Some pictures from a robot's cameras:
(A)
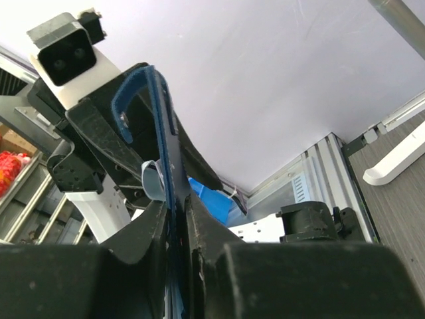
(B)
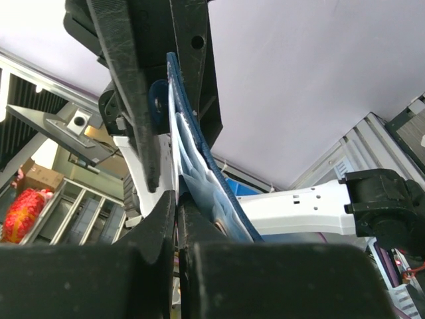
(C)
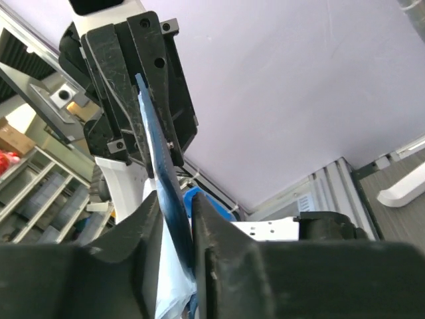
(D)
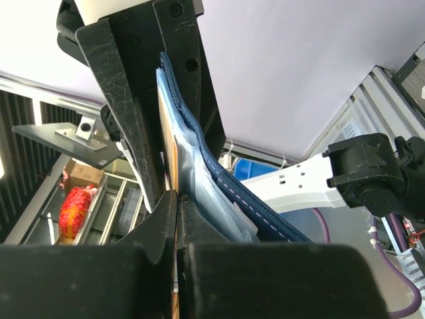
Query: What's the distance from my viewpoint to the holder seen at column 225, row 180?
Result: ~11.4 cm.
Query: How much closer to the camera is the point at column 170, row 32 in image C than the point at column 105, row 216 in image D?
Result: 371.8 cm.
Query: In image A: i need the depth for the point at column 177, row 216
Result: ~12.0 cm.
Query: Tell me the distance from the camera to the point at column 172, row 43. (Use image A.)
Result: ~57.2 cm.
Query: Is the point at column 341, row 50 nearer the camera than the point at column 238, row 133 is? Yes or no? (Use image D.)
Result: Yes.
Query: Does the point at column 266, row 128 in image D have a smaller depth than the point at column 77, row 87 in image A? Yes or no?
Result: No.
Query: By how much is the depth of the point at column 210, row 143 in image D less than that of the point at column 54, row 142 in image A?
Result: 40.6 cm.
